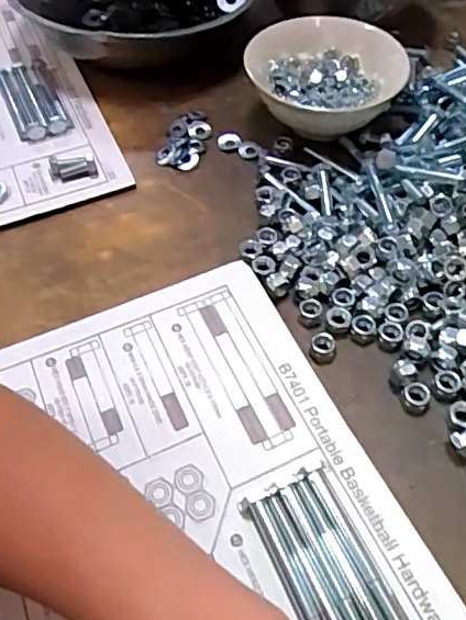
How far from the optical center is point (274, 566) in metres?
0.35

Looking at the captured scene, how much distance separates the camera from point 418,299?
46.4 cm

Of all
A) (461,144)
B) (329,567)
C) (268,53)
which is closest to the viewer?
(329,567)

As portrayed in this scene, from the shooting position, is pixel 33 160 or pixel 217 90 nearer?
pixel 33 160

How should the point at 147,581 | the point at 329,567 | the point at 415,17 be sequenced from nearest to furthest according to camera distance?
the point at 147,581 → the point at 329,567 → the point at 415,17

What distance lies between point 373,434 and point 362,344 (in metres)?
0.07

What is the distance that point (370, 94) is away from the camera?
59.1cm

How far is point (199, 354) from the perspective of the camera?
0.44 m

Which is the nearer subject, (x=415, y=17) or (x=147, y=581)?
(x=147, y=581)

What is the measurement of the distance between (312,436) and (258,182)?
0.810 ft

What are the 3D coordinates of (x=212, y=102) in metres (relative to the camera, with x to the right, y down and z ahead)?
(-0.021, -0.212, 0.626)

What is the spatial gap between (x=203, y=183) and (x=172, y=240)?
7.9 cm

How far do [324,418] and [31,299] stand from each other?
0.24 m

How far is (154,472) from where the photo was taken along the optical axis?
1.273 feet

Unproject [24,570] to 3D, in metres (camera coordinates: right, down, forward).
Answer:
(-0.087, 0.108, 0.267)

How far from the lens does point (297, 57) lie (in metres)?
0.61

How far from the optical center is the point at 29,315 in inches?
18.91

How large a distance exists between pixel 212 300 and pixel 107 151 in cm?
20.3

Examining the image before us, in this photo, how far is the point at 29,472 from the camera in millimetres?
277

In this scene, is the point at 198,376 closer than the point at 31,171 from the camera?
Yes

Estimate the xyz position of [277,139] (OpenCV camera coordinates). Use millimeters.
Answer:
(42, -161, 577)

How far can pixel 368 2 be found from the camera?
644 mm

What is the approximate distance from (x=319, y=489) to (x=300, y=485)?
1.2cm
